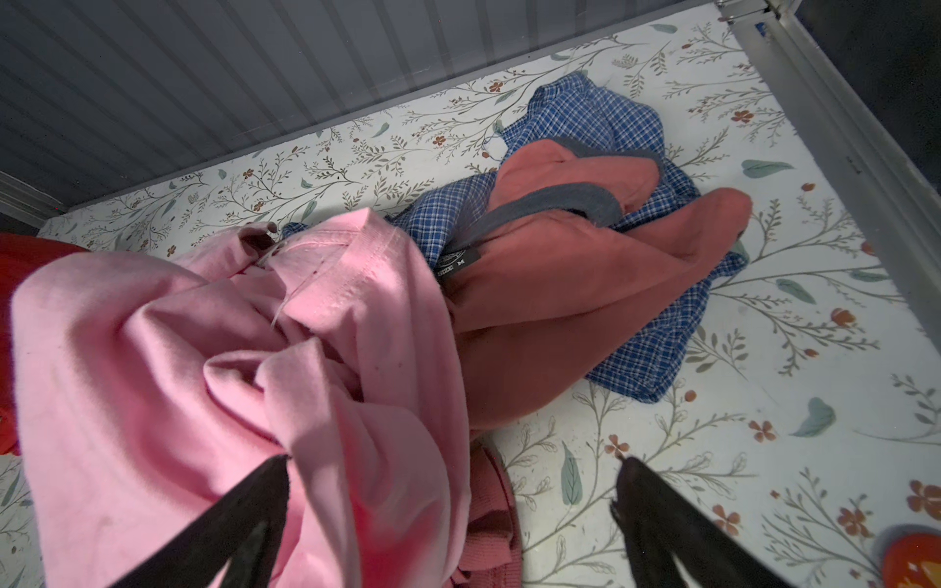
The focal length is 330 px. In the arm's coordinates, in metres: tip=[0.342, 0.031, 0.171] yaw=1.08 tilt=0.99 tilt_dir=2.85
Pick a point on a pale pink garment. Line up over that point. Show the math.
Pale pink garment: at (152, 356)
Spot straight below the gripper: (516, 475)
Gap right in the picture ≈ -0.116 m
Gap up in the picture ≈ 0.038 m
Picture right, in the arm's axes = (cos(yaw), sin(yaw)) = (cos(1.08), sin(1.08)) = (0.471, 0.882)
Picture up, in the arm's axes = (-sin(yaw), cos(yaw)) = (-0.882, 0.471)
Move = gap right × picture right + gap up × picture up = -0.116 × (0.471, 0.882) + 0.038 × (-0.882, 0.471) = (-0.088, -0.084) m
Goal = tip + move = (0.342, 0.031) + (-0.088, -0.084) = (0.254, -0.053) m
Distance to move = √((-0.088)² + (-0.084)²) = 0.122 m
Already lined up (within 0.02 m)? 0.122 ≥ 0.02, so no
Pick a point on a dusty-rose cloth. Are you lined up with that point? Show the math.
Dusty-rose cloth: at (550, 305)
Spot straight below the gripper: (516, 475)
Gap right in the picture ≈ 0.037 m
Gap up in the picture ≈ 0.082 m
Picture right, in the arm's axes = (cos(yaw), sin(yaw)) = (cos(1.08), sin(1.08)) = (0.471, 0.882)
Picture up, in the arm's axes = (-sin(yaw), cos(yaw)) = (-0.882, 0.471)
Move = gap right × picture right + gap up × picture up = 0.037 × (0.471, 0.882) + 0.082 × (-0.882, 0.471) = (-0.055, 0.071) m
Goal = tip + move = (0.342, 0.031) + (-0.055, 0.071) = (0.287, 0.102) m
Distance to move = √((-0.055)² + 0.071²) = 0.090 m
Lined up (within 0.02 m)? 0.090 ≥ 0.02, so no
